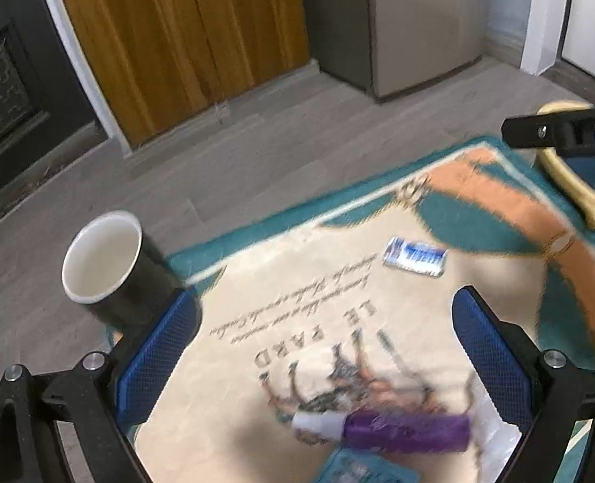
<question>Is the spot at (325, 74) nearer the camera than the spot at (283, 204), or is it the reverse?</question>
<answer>The spot at (283, 204)</answer>
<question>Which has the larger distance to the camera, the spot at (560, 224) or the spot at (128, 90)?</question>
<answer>The spot at (128, 90)</answer>
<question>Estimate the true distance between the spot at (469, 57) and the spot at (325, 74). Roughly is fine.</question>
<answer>0.51 meters</answer>
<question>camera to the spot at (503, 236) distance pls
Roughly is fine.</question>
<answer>0.29 meters</answer>
